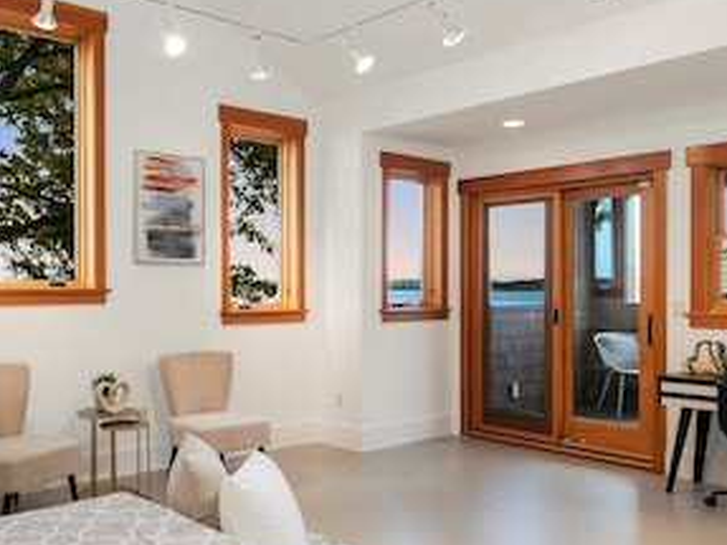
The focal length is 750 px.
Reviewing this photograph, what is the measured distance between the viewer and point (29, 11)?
436 cm

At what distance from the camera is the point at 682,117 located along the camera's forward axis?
5.70 meters

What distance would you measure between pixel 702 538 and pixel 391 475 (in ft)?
5.88

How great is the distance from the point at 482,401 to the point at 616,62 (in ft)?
10.2

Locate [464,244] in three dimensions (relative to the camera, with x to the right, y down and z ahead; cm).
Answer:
(82, -23, 693)

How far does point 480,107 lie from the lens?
537cm

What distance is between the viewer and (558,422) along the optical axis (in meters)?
6.33

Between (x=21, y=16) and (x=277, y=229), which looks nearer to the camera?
(x=21, y=16)

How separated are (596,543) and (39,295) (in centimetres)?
335

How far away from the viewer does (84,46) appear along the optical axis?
186 inches

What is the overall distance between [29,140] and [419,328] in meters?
3.58

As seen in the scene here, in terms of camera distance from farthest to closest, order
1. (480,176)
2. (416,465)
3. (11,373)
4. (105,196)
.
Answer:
(480,176) → (416,465) → (105,196) → (11,373)

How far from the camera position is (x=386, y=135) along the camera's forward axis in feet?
19.9

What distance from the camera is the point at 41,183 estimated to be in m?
4.54

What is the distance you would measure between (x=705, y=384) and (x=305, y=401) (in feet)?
9.03

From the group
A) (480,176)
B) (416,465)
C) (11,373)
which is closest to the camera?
(11,373)

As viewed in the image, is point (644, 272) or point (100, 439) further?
point (644, 272)

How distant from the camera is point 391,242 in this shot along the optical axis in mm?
6432

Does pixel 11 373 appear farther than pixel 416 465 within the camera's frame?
No

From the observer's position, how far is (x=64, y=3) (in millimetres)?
4513

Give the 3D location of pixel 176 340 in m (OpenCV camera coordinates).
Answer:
(-1.33, 0.48, 5.11)

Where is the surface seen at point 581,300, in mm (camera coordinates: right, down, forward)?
(1606, 229, 6290)

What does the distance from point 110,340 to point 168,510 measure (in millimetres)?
2547
